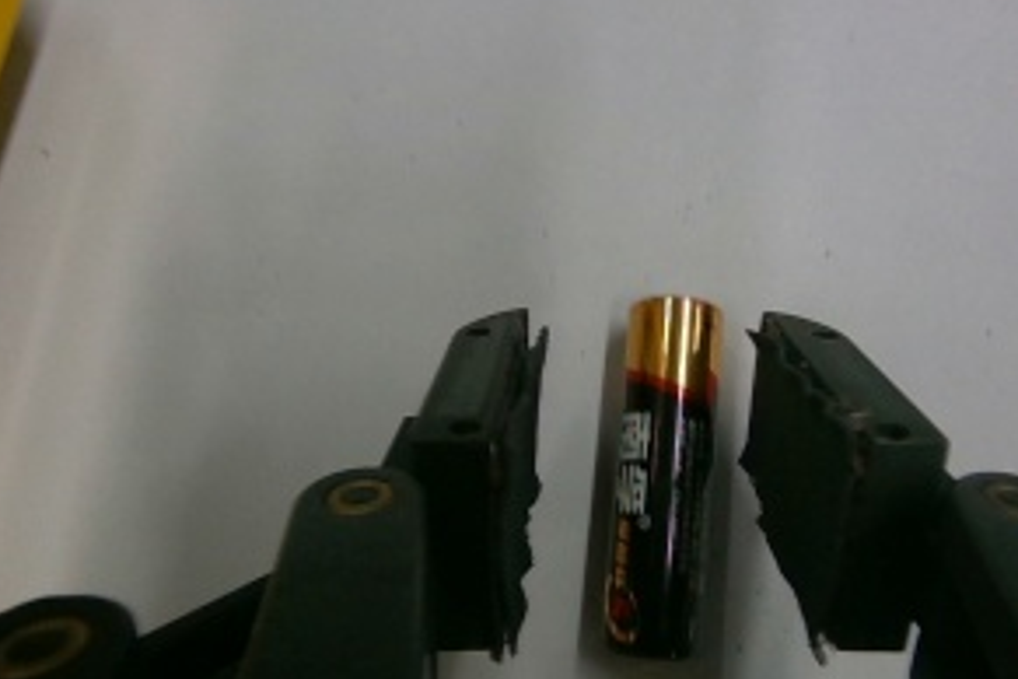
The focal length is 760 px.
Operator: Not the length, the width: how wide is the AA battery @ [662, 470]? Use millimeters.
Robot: 13 mm.
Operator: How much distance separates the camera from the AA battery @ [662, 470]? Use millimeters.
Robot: 104 mm.
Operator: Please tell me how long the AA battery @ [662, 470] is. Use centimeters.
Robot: 5.0 cm.
